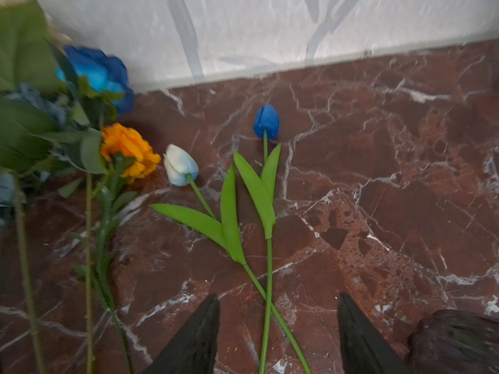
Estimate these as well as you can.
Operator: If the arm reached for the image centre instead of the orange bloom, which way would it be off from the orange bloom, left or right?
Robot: right
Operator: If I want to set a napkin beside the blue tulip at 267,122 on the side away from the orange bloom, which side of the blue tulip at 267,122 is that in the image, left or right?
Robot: right
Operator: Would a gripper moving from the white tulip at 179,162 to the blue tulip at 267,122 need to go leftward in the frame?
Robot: no
